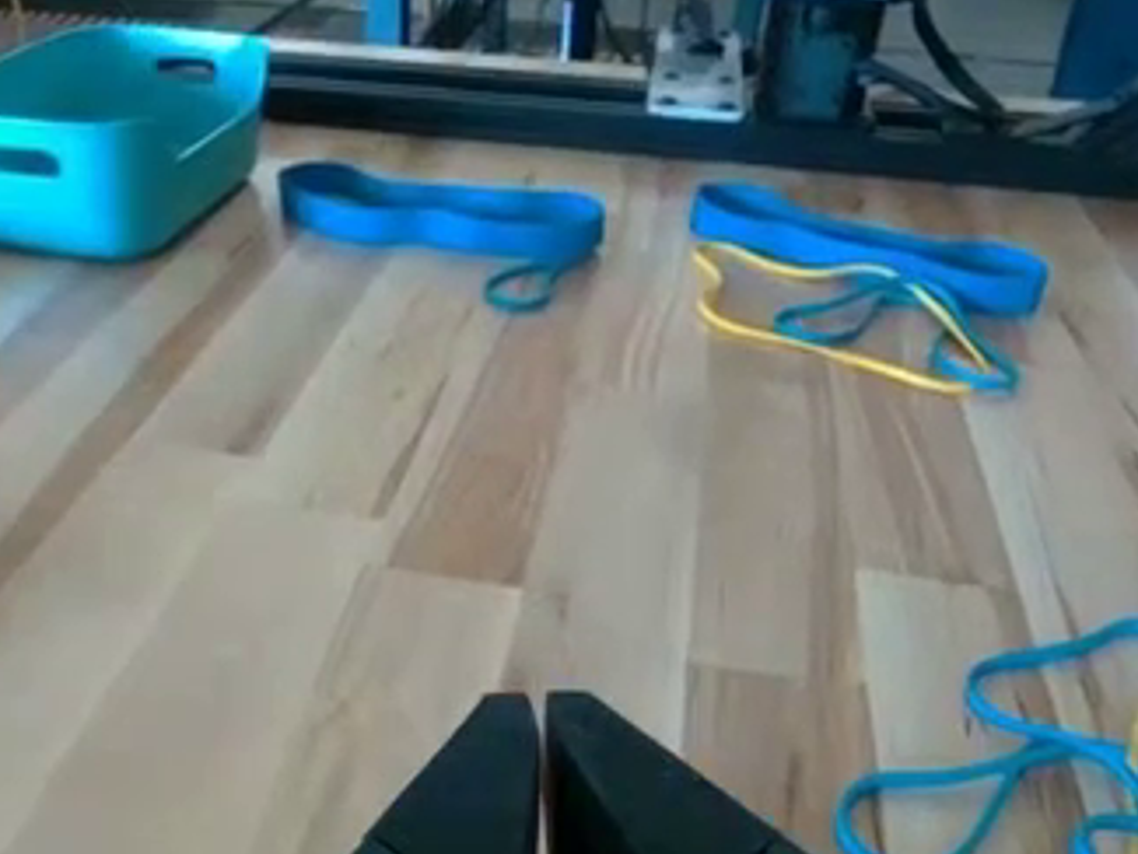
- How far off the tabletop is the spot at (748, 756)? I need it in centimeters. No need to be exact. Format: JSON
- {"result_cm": 0}
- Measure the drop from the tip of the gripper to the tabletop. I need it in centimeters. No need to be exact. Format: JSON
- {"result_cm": 11}
